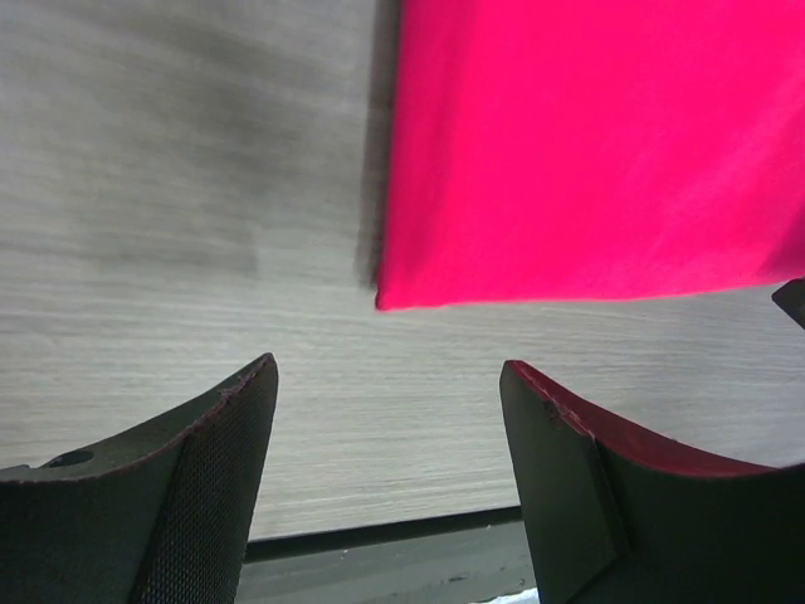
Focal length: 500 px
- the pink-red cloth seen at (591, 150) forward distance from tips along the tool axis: 0.070 m.
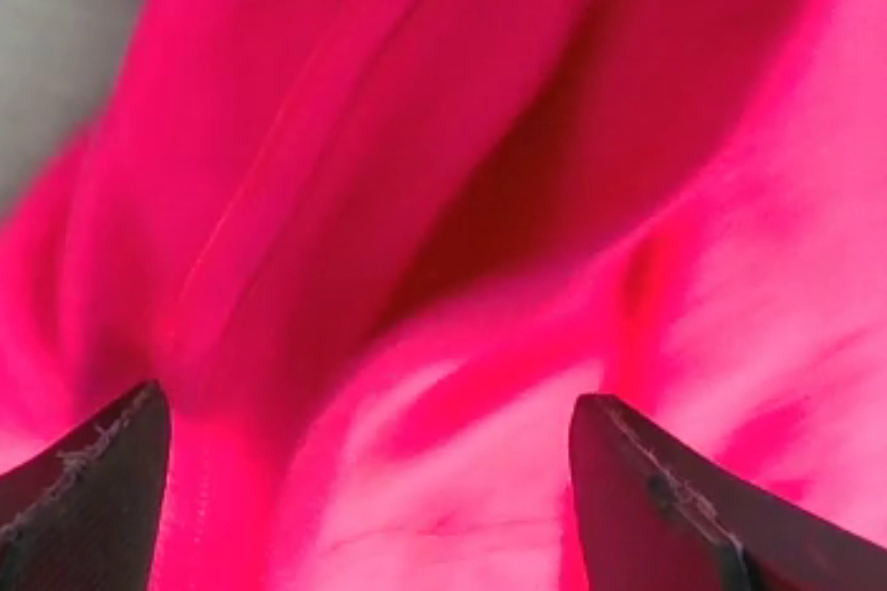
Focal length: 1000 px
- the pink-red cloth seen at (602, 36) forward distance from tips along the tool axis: 0.048 m.
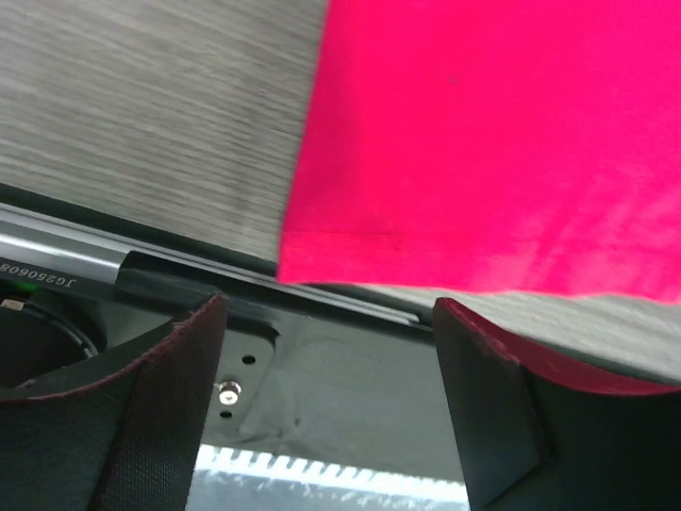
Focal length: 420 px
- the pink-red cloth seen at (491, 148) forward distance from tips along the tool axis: 0.044 m.
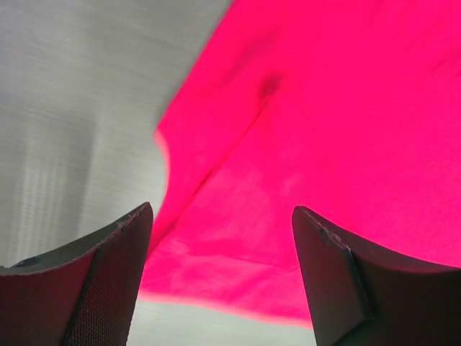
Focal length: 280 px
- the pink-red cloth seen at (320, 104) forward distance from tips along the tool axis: 0.106 m.
